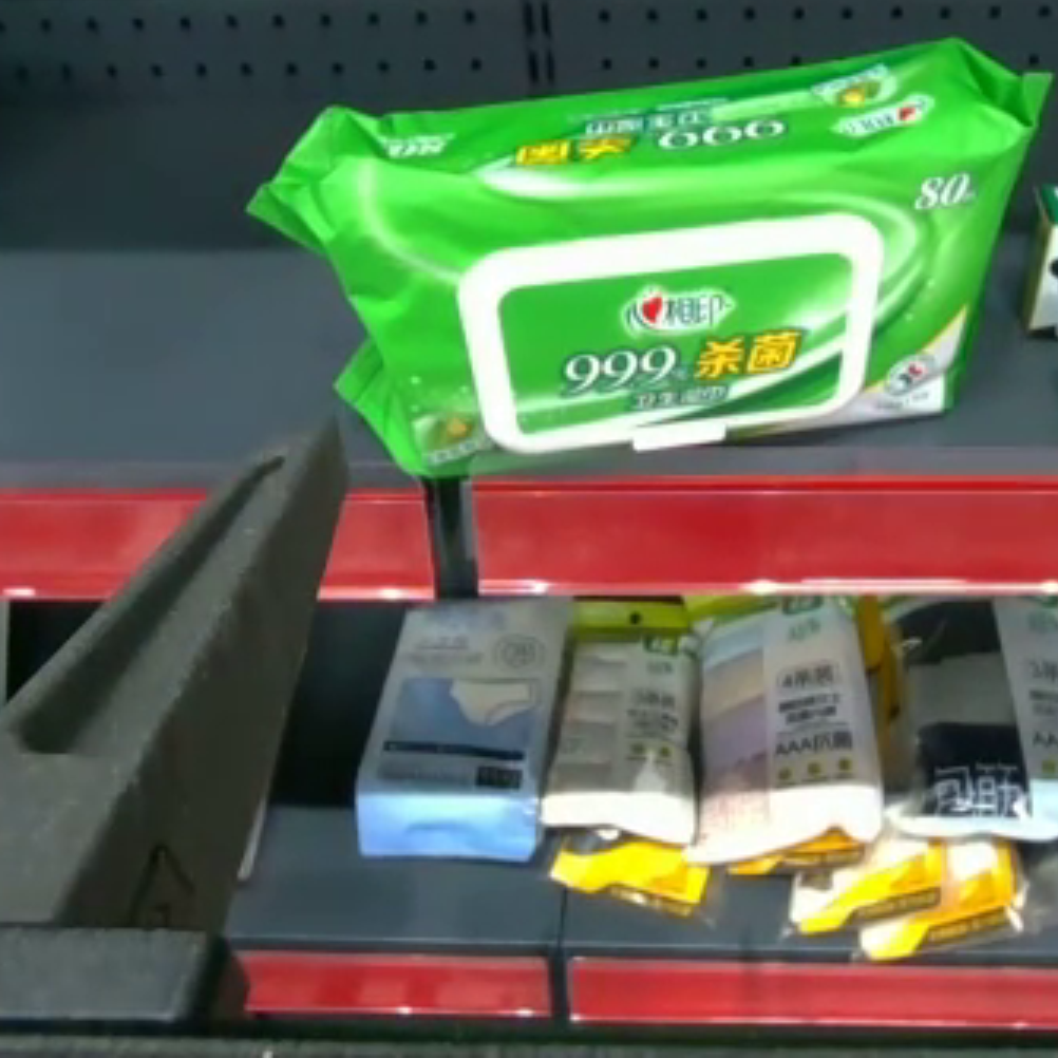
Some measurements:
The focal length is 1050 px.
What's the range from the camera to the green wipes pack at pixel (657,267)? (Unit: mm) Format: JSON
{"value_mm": 294}

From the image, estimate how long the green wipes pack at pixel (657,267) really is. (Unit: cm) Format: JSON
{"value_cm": 18.7}

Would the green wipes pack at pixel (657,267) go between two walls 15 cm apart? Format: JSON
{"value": true}

